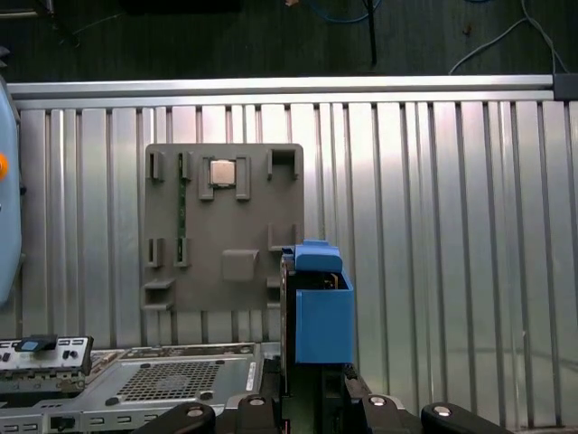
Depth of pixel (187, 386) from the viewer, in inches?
around 13.0 in
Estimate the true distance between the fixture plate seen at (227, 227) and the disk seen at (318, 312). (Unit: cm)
around 35.2 cm
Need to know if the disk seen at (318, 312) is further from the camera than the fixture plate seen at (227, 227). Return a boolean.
false
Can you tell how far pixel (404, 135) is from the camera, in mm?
around 485 mm
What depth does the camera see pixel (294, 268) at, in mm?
around 132 mm
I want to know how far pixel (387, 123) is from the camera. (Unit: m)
around 0.482 m
